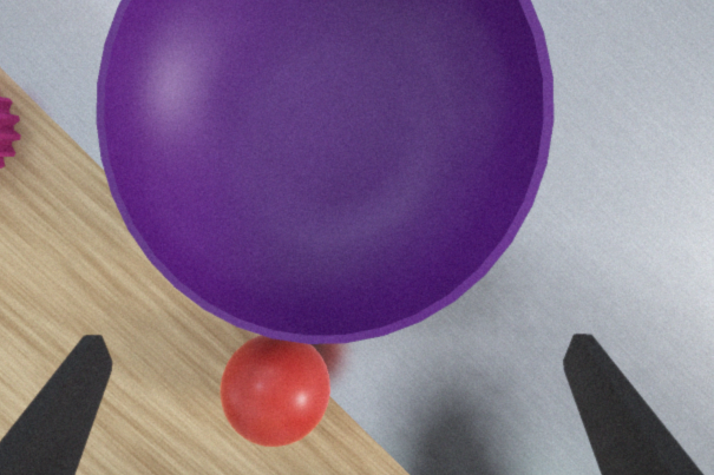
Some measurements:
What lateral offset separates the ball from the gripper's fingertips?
left: 0.022 metres
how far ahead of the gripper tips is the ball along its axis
~0.044 metres
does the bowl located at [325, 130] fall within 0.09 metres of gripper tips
no
